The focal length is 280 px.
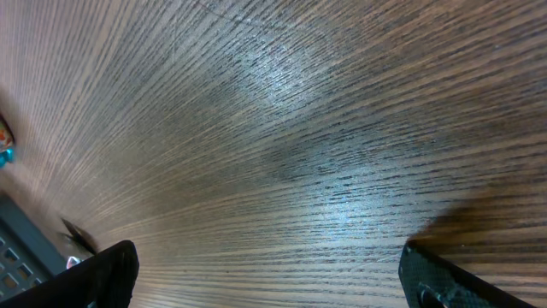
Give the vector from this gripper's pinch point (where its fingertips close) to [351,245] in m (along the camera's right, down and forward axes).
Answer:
(0.032, 0.001, 0.013)

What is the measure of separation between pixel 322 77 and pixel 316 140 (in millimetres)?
21

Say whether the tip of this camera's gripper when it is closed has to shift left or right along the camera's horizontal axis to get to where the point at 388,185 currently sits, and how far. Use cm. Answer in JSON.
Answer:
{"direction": "right", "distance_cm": 3.7}

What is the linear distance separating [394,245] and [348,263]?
0.025 metres

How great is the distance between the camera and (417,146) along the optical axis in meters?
0.076

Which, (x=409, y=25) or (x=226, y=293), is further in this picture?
(x=226, y=293)

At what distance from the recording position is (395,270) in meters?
0.103

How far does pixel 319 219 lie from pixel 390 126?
0.162 feet

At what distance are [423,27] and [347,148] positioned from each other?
0.038 m

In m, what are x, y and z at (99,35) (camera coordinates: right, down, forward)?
(-0.079, -0.054, 0.127)

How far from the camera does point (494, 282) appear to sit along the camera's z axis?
84 mm

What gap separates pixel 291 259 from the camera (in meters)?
0.134

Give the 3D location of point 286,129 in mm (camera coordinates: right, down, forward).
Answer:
(6, -8, 97)

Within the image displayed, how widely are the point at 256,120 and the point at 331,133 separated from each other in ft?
0.093

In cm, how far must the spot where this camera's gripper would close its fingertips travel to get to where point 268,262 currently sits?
5.5

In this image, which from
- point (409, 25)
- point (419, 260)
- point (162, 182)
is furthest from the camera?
point (162, 182)

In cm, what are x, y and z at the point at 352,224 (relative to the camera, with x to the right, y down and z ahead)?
(3.0, 2.6, 10.2)

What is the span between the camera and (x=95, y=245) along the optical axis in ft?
1.102

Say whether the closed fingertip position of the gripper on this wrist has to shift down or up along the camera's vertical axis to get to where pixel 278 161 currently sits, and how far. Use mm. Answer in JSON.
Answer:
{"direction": "up", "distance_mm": 32}

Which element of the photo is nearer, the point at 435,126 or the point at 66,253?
the point at 435,126

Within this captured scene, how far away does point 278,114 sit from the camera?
9.5cm

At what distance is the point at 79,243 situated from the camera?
0.361m

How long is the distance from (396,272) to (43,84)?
0.234m

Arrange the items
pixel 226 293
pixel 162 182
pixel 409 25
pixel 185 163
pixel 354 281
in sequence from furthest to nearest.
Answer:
pixel 226 293
pixel 162 182
pixel 185 163
pixel 354 281
pixel 409 25

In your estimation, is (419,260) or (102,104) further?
(102,104)

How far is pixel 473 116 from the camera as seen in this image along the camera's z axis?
65 mm

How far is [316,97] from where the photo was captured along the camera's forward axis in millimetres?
84
